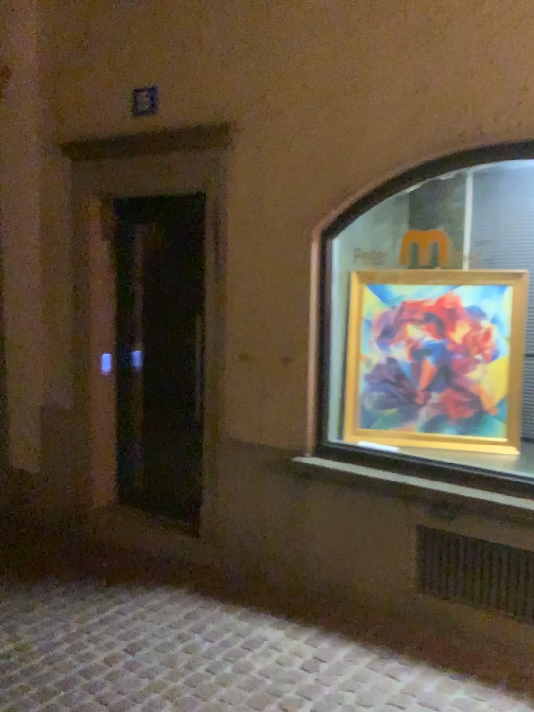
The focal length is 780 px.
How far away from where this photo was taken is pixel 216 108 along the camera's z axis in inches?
160

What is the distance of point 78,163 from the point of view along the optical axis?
4802 millimetres

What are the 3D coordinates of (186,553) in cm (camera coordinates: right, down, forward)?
(-44, 110, 441)

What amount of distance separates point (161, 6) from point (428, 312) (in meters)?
2.20

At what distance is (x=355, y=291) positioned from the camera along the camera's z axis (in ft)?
13.3

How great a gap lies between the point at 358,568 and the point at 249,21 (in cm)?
275

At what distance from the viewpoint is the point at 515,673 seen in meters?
3.09

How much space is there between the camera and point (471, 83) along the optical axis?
3.21 m

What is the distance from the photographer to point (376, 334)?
160 inches

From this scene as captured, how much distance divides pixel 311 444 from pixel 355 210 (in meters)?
1.17

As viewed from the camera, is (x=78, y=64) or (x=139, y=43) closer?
(x=139, y=43)

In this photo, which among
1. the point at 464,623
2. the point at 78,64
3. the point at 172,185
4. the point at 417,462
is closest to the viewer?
the point at 464,623

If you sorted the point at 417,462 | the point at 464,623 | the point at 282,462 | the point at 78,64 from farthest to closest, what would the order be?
1. the point at 78,64
2. the point at 282,462
3. the point at 417,462
4. the point at 464,623

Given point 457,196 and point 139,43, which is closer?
point 457,196

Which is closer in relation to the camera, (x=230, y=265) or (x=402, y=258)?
(x=402, y=258)

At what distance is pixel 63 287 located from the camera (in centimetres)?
493

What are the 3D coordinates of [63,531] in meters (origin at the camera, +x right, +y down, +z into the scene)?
(-1.25, 1.08, 4.86)

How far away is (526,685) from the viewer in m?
3.02

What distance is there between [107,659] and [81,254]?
2.46 metres

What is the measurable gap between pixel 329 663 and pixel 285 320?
1603mm

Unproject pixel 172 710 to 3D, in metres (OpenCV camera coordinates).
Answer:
(-0.35, 1.32, 2.94)

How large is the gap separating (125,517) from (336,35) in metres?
3.07

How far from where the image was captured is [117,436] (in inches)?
197
